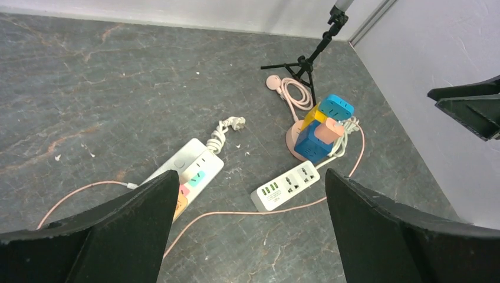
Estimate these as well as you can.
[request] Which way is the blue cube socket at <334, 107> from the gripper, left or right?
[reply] right
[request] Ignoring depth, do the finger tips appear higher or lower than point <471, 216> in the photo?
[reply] higher
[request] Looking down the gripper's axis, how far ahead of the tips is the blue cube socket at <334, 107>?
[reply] 12.3 inches
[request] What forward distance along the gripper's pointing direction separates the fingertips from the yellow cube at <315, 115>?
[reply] 12.5 inches
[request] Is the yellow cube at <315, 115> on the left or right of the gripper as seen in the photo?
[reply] right
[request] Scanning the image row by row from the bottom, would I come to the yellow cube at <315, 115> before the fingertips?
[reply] no
